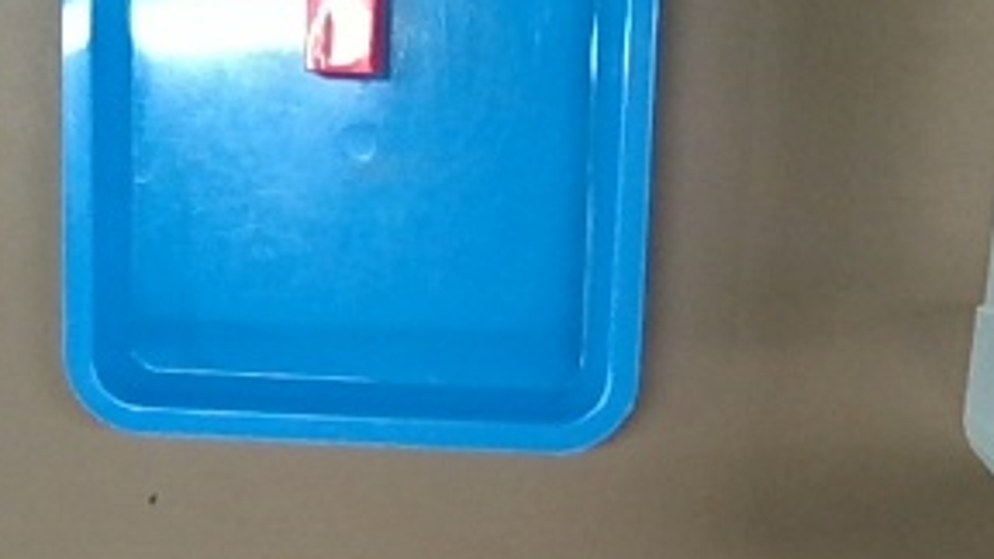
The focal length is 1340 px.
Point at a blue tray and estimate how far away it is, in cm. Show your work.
Pixel: (312, 257)
Endpoints: (63, 64), (649, 72)
Size in the image = √((649 − 63)² + (72 − 64)²) = 586 px
Real size ≈ 26.2 cm
Distance = focal length × real size / size in the image = 1340 × 26.2 / 586 = 59.9 cm
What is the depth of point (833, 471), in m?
0.636
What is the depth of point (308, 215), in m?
0.630
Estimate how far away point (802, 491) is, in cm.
63.8
